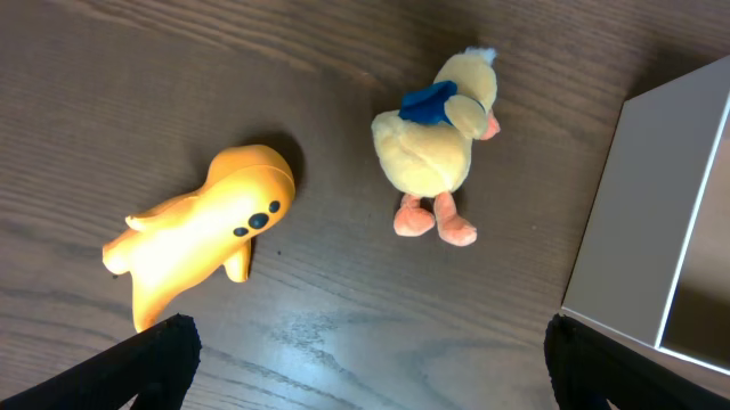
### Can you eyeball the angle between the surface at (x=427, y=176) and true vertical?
approx. 48 degrees

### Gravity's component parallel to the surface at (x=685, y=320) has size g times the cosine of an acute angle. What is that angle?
approx. 86 degrees

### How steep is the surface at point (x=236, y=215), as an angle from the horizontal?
approx. 18 degrees

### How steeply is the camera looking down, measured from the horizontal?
approx. 88 degrees

